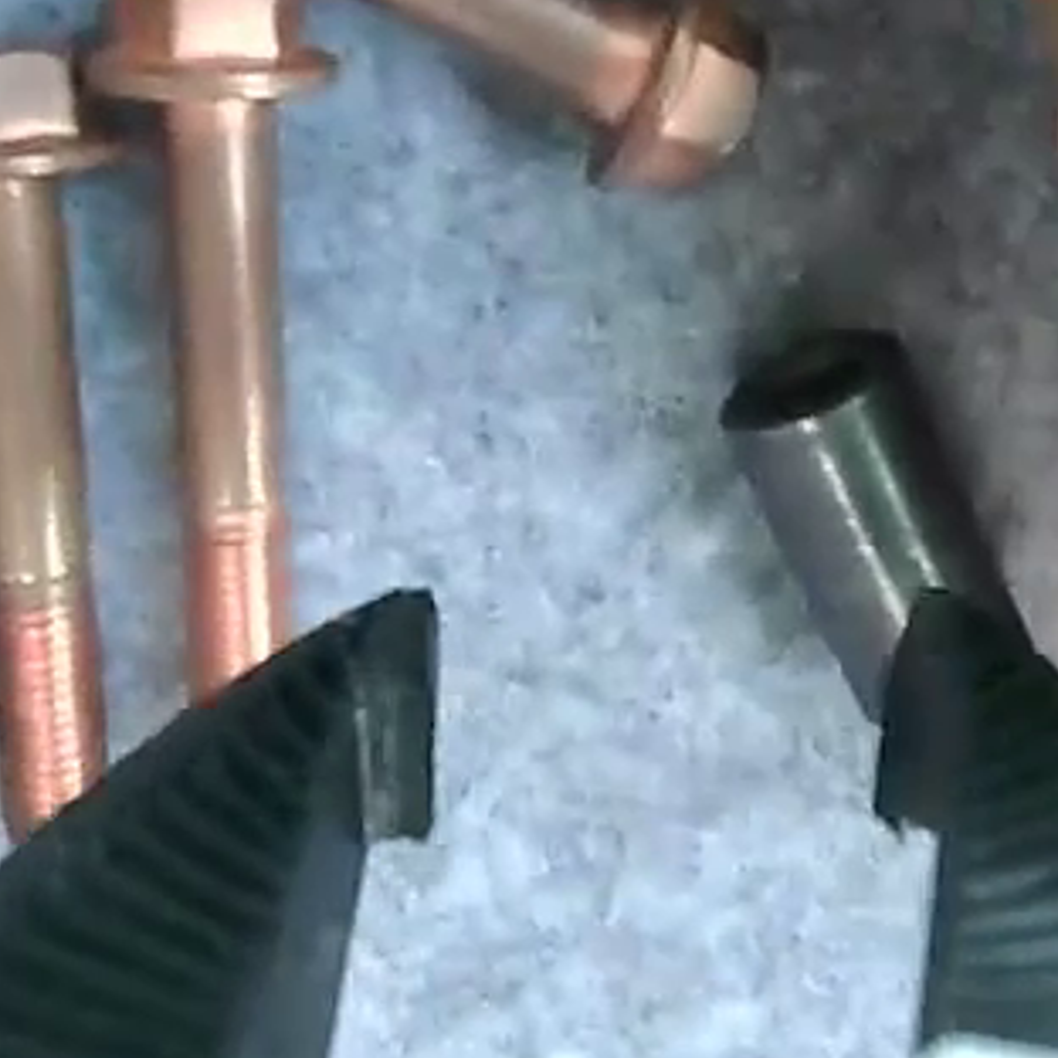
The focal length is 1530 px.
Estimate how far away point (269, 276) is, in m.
0.13
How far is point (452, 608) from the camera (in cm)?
15.0
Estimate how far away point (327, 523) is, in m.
0.14
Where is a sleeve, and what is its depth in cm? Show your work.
Position in the image: (842, 493)
Endpoints: (786, 552), (958, 465)
Span in the image = √((958 - 786)² + (552 - 465)²) = 193 px
Actual span ≈ 1.9 cm
Depth = focal length · actual span / span in the image = 1530 · 1.9 / 193 = 15.1 cm
